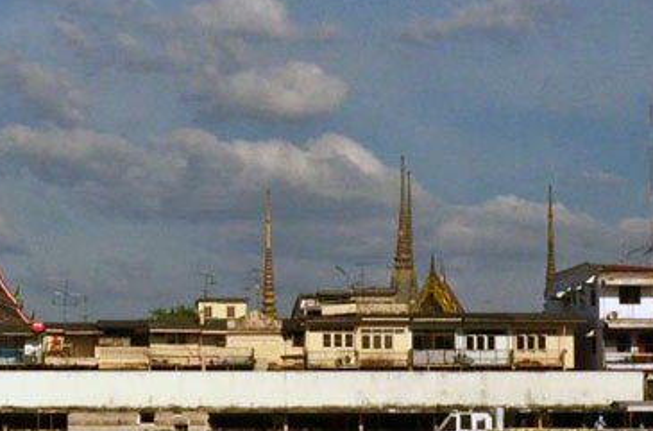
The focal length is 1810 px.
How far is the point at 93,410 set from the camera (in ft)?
256

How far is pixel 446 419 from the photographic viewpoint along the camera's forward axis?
240ft

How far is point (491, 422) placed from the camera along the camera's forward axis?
74.7 meters

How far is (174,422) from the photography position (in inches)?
3043

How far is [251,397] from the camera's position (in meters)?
79.4
